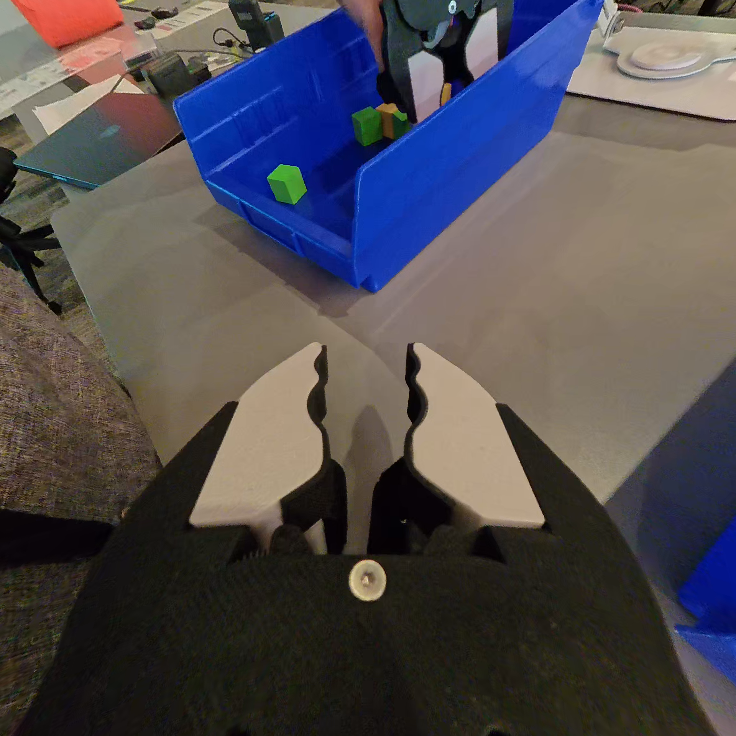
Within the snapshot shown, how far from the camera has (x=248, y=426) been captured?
0.08m

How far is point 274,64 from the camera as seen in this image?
0.910ft

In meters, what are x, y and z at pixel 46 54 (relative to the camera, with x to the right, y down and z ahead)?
(-1.169, -1.139, 1.122)

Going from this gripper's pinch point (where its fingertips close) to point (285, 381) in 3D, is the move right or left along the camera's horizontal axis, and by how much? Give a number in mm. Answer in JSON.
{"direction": "left", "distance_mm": 27}

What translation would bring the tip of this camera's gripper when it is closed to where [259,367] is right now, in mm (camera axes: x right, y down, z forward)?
(-82, 8, 88)

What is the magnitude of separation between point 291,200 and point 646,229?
311mm

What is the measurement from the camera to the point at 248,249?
304mm

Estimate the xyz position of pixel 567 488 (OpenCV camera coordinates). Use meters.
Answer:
(0.045, 0.027, 0.069)

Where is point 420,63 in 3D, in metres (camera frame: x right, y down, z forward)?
(0.039, -0.225, 0.228)

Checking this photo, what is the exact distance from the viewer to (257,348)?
0.24 metres

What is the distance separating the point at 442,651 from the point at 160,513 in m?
0.06

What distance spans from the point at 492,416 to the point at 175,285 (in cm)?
31.6

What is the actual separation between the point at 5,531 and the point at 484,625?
0.514 feet

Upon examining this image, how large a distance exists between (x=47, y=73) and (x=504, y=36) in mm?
1455

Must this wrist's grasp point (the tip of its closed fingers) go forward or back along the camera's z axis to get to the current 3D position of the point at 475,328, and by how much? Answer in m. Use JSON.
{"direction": "forward", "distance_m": 0.073}

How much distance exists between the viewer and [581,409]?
17.9cm

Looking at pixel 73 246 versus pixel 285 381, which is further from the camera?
pixel 73 246

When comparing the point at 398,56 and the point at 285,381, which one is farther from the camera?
the point at 398,56

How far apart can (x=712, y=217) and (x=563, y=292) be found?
0.430ft

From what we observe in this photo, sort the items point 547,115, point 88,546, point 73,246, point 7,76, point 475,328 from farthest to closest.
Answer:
point 7,76 > point 73,246 > point 547,115 > point 475,328 > point 88,546

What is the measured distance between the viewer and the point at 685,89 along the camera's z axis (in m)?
0.30

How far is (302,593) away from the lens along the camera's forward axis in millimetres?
48

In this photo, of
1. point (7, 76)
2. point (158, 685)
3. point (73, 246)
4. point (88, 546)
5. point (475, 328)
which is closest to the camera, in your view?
point (158, 685)

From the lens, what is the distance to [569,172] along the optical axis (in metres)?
0.28

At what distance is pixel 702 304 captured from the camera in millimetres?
198

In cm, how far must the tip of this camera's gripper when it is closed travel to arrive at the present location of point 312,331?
10.8

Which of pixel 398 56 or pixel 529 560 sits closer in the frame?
pixel 529 560
